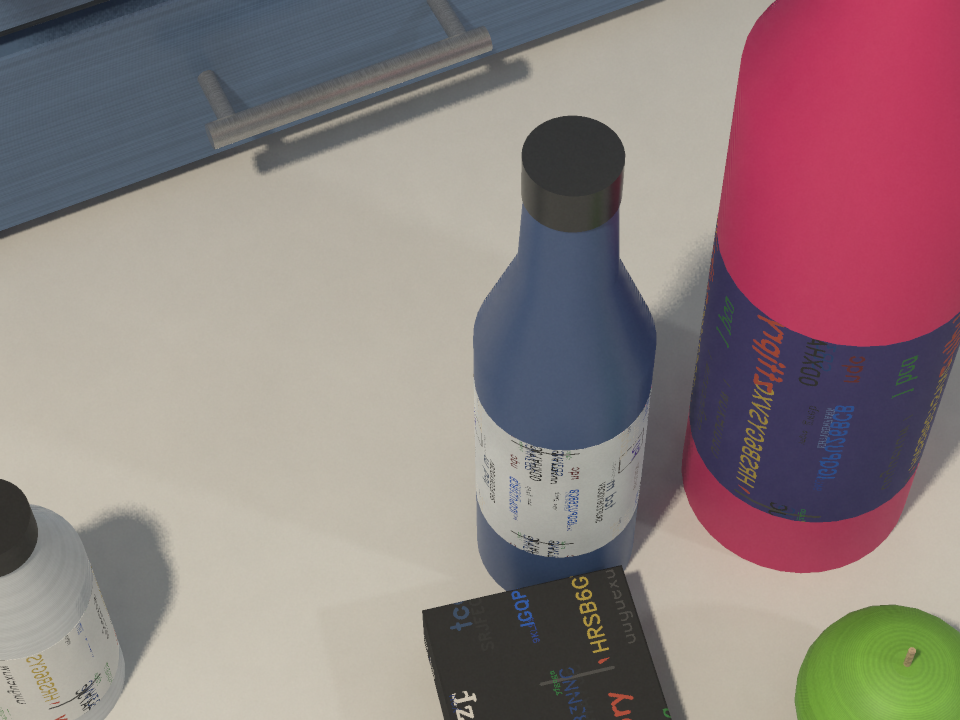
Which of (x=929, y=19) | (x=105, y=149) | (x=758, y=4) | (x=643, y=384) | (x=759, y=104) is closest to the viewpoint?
(x=929, y=19)

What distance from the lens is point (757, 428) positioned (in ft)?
2.29

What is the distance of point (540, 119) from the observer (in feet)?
2.92

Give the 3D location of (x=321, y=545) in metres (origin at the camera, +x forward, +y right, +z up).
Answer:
(0.776, -0.061, -0.071)

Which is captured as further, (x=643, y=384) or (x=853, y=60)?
(x=643, y=384)

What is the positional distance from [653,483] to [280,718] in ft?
0.56

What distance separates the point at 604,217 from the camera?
23.19 inches

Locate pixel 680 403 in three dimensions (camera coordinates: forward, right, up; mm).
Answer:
(809, 80, -17)

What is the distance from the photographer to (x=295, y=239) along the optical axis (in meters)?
0.86

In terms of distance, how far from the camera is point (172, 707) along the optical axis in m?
0.74

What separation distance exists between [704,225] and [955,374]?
0.12 meters

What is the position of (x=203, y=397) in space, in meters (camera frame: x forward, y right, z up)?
(0.813, -0.111, -0.015)

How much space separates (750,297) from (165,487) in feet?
0.86

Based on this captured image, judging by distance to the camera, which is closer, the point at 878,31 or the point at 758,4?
the point at 878,31

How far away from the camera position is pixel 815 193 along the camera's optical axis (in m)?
0.58

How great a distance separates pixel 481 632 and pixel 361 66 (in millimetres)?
268

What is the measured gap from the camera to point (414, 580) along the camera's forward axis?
30.20 inches

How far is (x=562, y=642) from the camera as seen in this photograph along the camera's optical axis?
721 mm

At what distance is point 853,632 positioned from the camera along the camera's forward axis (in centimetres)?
69.2

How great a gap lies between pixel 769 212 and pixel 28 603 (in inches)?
10.59

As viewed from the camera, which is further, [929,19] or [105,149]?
[105,149]

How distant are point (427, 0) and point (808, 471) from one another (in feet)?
0.90

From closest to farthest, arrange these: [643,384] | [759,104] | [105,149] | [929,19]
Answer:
[929,19] → [759,104] → [643,384] → [105,149]
